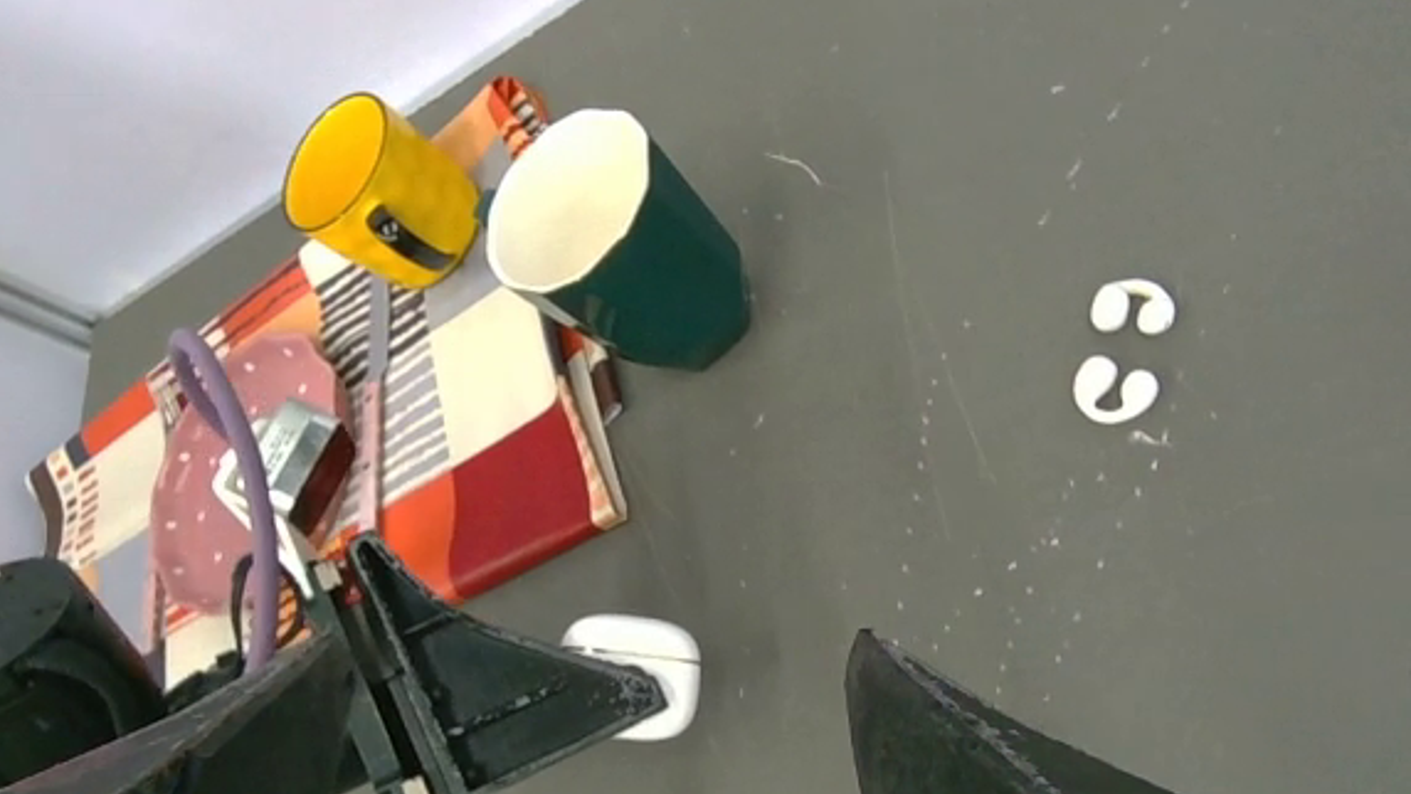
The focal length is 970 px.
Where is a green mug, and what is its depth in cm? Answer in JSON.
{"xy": [657, 292], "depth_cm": 40.4}
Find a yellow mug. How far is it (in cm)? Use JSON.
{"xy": [371, 188], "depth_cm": 52.6}
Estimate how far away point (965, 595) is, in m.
0.372
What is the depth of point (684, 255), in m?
0.402
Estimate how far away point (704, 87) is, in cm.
52.4
